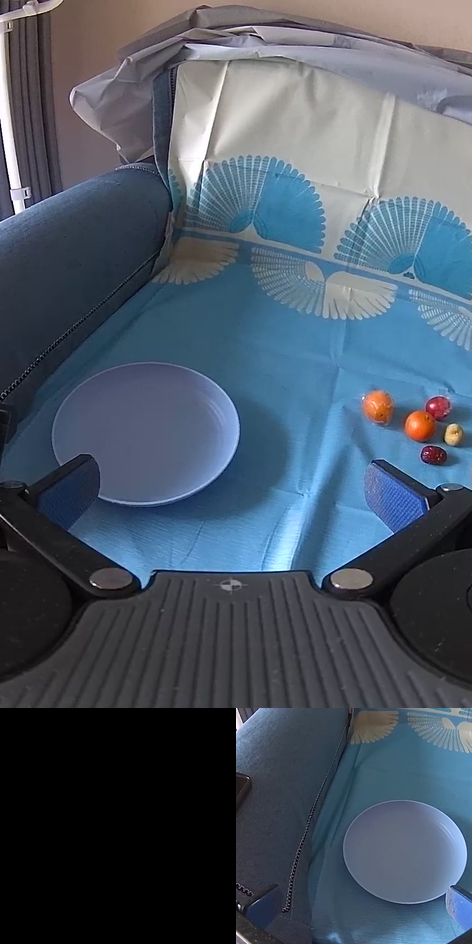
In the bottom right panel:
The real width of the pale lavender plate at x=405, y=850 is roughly twenty centimetres.
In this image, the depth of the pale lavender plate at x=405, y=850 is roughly forty-one centimetres.
